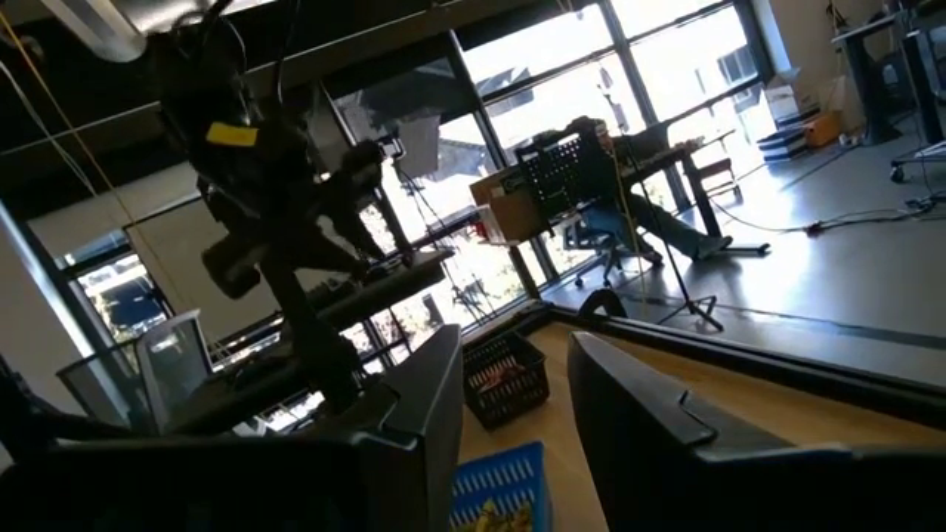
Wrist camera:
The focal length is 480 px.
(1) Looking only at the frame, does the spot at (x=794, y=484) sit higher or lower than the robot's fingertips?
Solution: Lower.
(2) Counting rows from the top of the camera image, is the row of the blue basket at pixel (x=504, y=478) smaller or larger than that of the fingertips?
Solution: Larger.
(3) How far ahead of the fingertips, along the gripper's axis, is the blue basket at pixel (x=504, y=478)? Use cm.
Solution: Approx. 21.4 centimetres.
